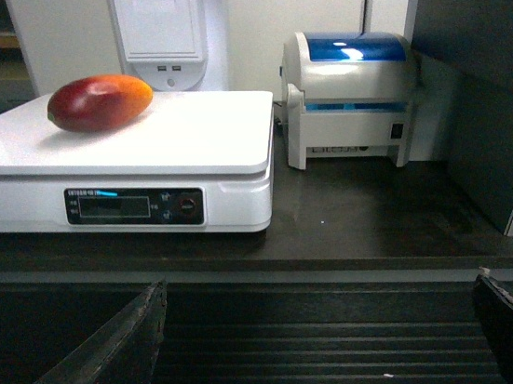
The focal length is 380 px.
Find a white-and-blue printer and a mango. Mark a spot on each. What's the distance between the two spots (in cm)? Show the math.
White-and-blue printer: at (349, 83), depth ≈ 47.9 cm
Mango: at (94, 103), depth ≈ 38.5 cm
Gap across the image ≈ 28.4 cm
Depth gap = 47.9 - 38.5 = 9.4 cm
Distance = √(gap across the image² + depth gap²) = √(28.4² + 9.4²) = 29.9 cm
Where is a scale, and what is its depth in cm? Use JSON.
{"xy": [121, 185], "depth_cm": 34.8}
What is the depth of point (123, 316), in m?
0.09
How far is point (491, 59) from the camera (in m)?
0.30
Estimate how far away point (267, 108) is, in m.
0.51
